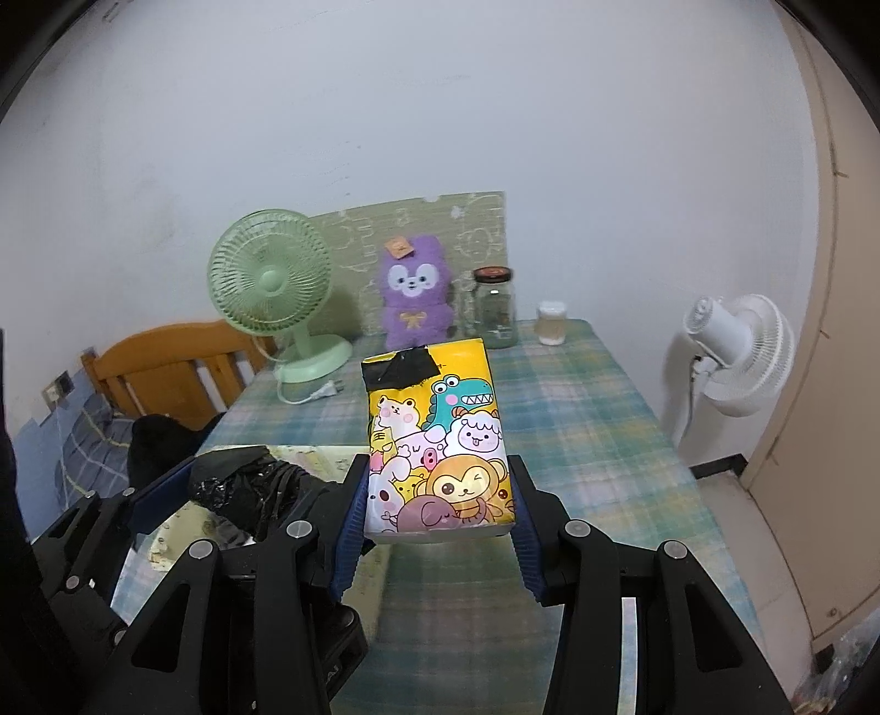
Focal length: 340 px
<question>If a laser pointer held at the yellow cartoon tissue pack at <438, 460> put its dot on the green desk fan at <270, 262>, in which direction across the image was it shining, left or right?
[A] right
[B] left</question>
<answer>B</answer>
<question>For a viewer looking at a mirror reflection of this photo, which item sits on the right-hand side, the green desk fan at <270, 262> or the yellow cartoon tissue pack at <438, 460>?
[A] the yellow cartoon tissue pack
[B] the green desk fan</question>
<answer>B</answer>
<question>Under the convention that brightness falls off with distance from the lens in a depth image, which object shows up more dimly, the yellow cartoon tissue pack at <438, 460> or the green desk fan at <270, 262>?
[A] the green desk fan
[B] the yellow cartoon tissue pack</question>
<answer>A</answer>
